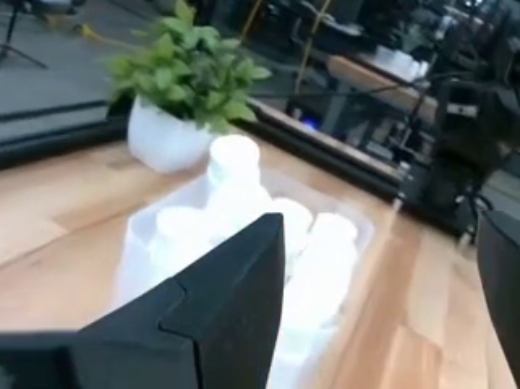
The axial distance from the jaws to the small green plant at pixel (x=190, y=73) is 39.7 centimetres.
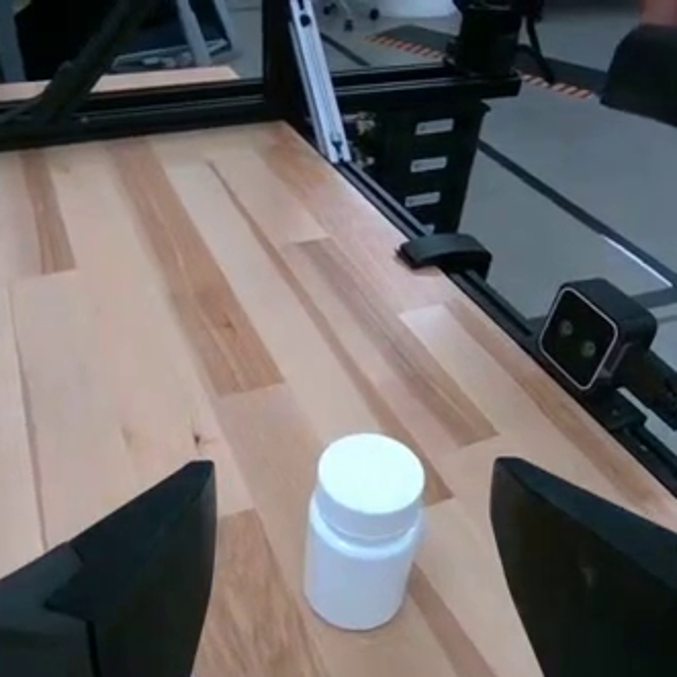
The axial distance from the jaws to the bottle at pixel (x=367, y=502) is 8.9 centimetres.
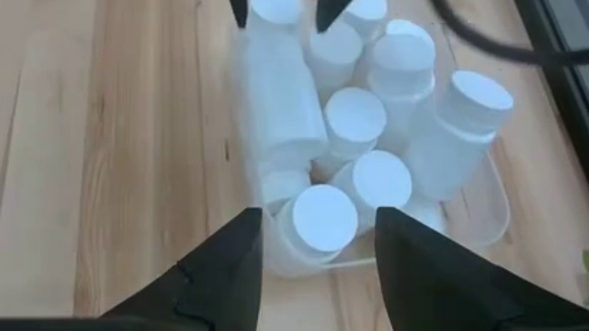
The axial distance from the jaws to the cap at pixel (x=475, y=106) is 14.7 centimetres.
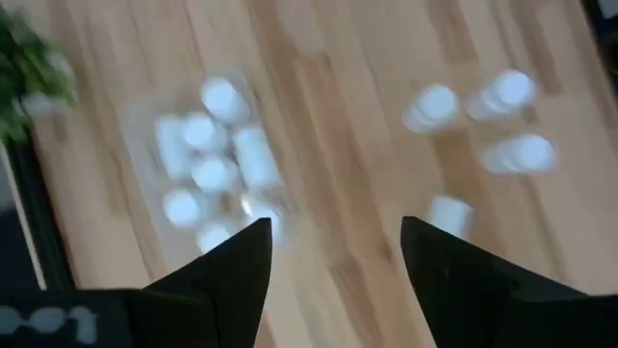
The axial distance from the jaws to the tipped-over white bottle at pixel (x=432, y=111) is 22.8 centimetres.
